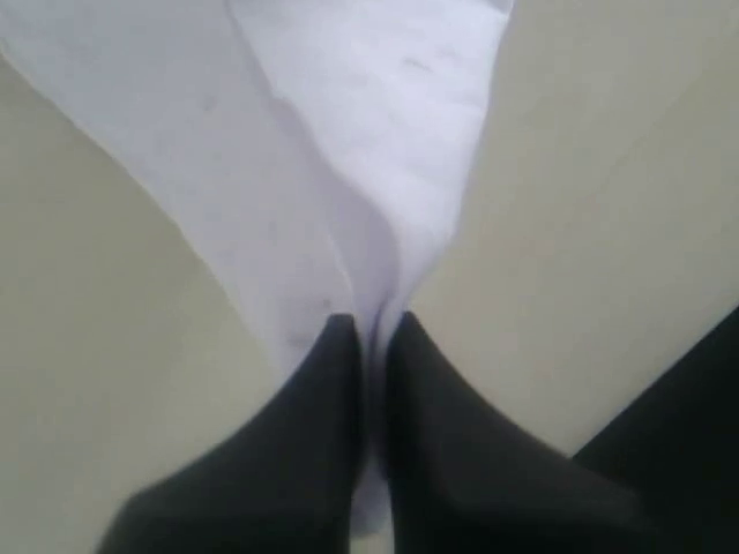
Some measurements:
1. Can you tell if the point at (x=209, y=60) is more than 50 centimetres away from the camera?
no
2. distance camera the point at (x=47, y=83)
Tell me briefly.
26.4 centimetres.
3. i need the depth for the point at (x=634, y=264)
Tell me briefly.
26.3 centimetres, roughly.
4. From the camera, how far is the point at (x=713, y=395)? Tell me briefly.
It's 26.2 centimetres away.
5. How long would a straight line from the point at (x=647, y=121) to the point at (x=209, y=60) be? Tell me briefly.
Close to 20.2 centimetres.
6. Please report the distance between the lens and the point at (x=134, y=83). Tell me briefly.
The point at (x=134, y=83) sits about 26.4 centimetres away.
